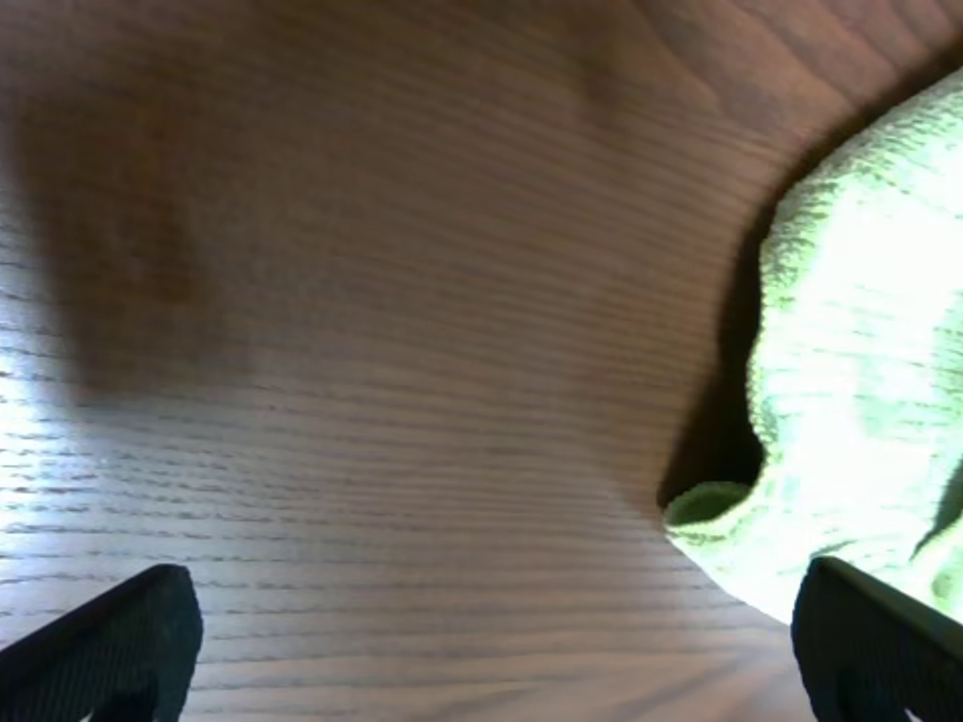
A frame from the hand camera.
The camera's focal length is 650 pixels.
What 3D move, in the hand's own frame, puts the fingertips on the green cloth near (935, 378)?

right: 6.6 in, down: 1.5 in, forward: 5.6 in

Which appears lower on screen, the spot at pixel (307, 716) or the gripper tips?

the spot at pixel (307, 716)

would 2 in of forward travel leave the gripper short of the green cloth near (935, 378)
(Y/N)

Y

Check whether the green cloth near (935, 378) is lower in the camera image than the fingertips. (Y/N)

N

